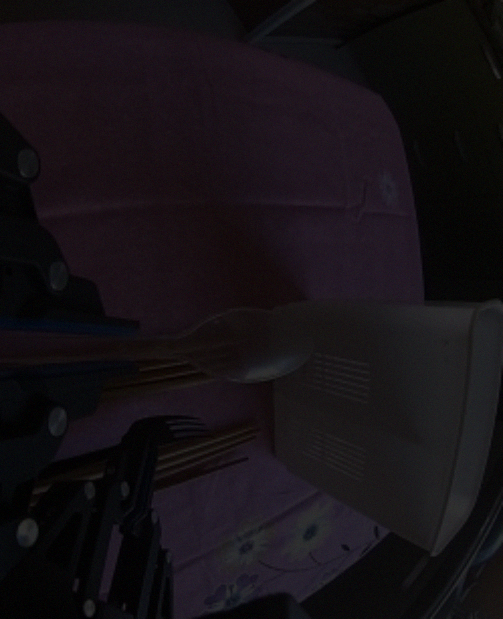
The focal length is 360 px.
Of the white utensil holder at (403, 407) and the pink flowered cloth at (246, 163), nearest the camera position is the white utensil holder.
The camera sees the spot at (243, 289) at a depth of 26 centimeters.
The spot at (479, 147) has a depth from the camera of 120 centimeters.
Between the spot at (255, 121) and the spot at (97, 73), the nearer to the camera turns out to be the spot at (97, 73).
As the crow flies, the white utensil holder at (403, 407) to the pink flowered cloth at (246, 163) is 20 centimeters.
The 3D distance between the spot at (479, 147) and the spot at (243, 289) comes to 155 centimeters.
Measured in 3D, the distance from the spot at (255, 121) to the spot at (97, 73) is 13 centimeters.
